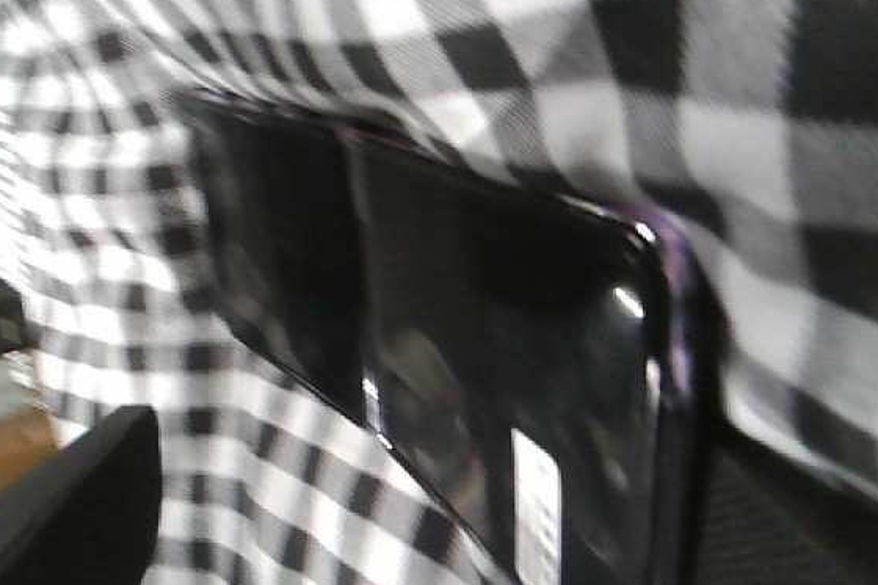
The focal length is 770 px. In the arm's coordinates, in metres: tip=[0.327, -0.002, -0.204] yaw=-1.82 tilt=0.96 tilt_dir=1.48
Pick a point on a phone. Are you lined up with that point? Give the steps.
Phone: at (441, 337)
Going straight down, the gripper lands at: (489, 421)
Error right in the image: about -0.015 m
Error up in the image: about 0.007 m
Image right, in the arm's axes = (cos(yaw), sin(yaw)) = (cos(-1.82), sin(-1.82)) = (-0.247, -0.969)
Image up, in the arm's axes = (-sin(yaw), cos(yaw)) = (0.969, -0.247)
Move = error right * image right + error up * image up = -0.015 * (-0.247, -0.969) + 0.007 * (0.969, -0.247) = (0.010, 0.013) m
Target = tip + move = (0.327, -0.002) + (0.010, 0.013) = (0.337, 0.011) m
Distance to move = sqrt(0.010^2 + 0.013^2) = 0.016 m
Lined up (within 0.02 m)? 0.016 < 0.02, so yes
